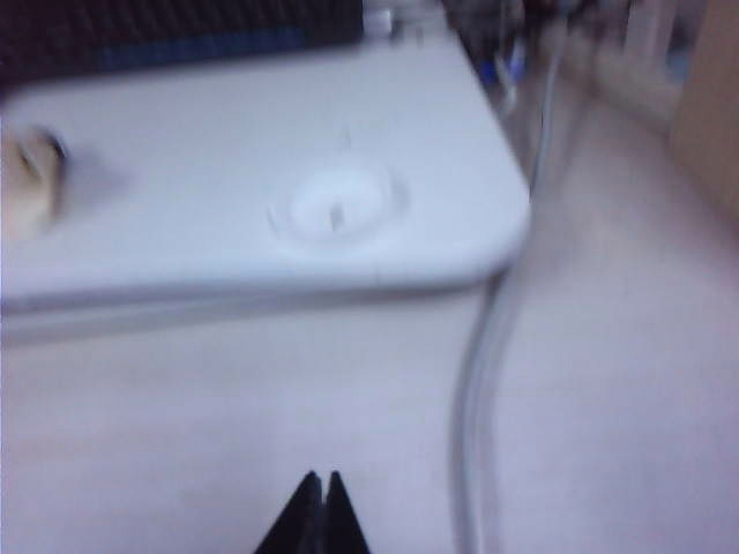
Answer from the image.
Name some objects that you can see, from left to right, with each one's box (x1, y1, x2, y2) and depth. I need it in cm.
- black keyboard: [0, 0, 363, 84]; 47.2 cm
- beige object: [1, 132, 61, 241]; 32.4 cm
- white cable: [453, 23, 567, 554]; 28.6 cm
- white cable: [494, 51, 517, 118]; 45.3 cm
- beige object: [671, 0, 739, 220]; 35.2 cm

